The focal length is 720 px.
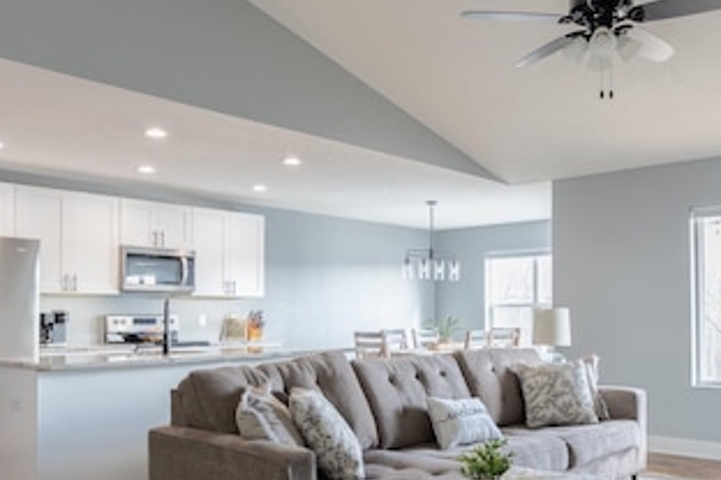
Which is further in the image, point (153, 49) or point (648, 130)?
point (648, 130)

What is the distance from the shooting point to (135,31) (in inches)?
172

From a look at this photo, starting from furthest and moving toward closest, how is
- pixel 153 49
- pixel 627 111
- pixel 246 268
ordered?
pixel 246 268
pixel 627 111
pixel 153 49

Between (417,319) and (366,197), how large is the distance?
3.20 m

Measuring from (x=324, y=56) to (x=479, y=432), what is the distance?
2914 mm

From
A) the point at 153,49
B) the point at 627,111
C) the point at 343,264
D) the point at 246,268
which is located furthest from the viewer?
the point at 343,264

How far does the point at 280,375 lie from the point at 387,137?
267 cm

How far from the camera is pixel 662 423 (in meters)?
5.88

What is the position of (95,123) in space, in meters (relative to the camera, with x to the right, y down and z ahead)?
(-1.71, -0.75, 4.95)

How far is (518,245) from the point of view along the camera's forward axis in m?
9.62

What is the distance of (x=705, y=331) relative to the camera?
584 centimetres

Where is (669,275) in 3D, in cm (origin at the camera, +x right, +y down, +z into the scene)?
(263, 31, 595)

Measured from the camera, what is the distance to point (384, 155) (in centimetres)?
574

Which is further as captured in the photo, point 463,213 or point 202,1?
point 463,213

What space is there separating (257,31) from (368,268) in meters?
5.17

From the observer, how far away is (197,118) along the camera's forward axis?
4.81 m

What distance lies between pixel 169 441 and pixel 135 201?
424cm

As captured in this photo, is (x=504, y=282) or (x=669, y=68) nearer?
(x=669, y=68)

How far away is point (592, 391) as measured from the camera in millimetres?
4670

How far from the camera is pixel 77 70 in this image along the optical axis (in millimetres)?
4086

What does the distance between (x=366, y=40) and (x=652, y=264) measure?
3.11 meters

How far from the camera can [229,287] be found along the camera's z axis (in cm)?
787

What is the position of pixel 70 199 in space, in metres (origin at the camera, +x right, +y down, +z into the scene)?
(-2.53, -0.34, 6.65)
